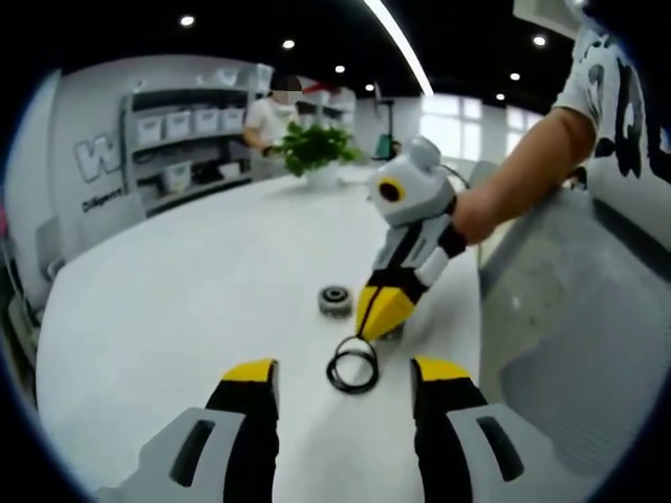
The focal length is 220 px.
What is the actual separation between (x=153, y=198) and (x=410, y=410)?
2696 millimetres

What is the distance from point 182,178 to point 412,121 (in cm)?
488.6

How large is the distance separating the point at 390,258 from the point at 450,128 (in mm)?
5392

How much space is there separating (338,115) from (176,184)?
11.298ft

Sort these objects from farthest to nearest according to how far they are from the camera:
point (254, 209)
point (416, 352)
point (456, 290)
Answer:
1. point (254, 209)
2. point (456, 290)
3. point (416, 352)

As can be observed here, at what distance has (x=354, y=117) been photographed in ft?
15.940

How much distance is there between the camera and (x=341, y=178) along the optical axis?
3.997 feet

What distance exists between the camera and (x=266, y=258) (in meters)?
0.381

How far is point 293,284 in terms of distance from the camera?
1.019ft

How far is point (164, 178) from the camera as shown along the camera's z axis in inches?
65.47

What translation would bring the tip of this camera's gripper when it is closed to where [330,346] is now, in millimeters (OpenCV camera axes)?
(-14, 32, 97)

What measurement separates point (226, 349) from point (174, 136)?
224.4 centimetres

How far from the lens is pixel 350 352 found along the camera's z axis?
20.2cm

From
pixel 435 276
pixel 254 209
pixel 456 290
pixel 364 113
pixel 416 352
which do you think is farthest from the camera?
pixel 364 113

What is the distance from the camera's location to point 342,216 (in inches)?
23.20

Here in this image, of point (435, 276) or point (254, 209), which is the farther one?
point (254, 209)

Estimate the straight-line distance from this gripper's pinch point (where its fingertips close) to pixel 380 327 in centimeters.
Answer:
6.5

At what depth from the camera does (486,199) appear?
209mm

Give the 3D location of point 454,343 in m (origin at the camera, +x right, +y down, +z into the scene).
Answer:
(0.123, 0.093, 0.205)

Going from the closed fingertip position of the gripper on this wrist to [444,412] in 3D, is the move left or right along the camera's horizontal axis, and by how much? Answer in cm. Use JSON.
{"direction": "right", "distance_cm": 3.2}

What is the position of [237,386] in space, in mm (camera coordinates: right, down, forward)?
(-43, 54, 74)

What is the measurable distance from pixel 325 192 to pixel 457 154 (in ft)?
15.555

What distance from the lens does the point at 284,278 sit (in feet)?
1.068

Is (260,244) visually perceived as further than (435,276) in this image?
Yes

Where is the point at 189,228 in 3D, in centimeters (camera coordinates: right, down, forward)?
(-45.9, -8.6, 55.7)

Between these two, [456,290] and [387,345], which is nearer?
[387,345]

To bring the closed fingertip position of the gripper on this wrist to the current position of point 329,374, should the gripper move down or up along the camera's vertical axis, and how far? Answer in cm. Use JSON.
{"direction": "down", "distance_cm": 4.6}
